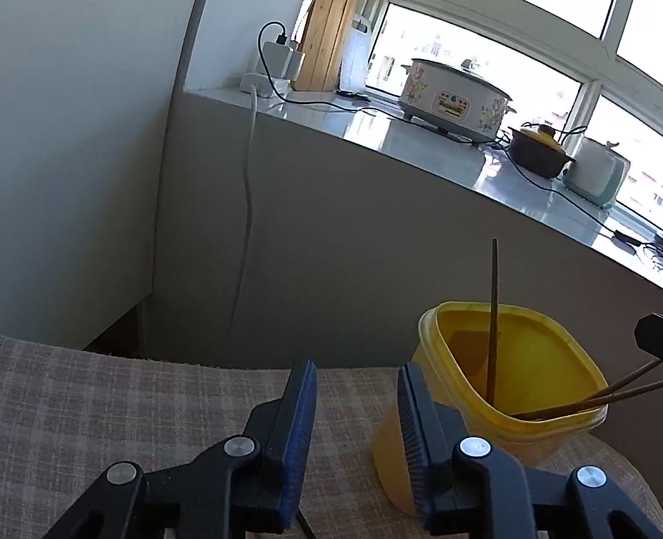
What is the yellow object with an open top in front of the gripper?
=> It is a yellow plastic container with thin brown sticks in it.
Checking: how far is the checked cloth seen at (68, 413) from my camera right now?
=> around 226 mm
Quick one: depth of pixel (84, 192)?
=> around 347 mm
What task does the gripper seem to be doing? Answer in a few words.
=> Handling sticks and a container
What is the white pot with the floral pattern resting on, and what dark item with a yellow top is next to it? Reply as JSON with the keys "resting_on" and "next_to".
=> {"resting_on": "windowsill", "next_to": "small dark pot"}
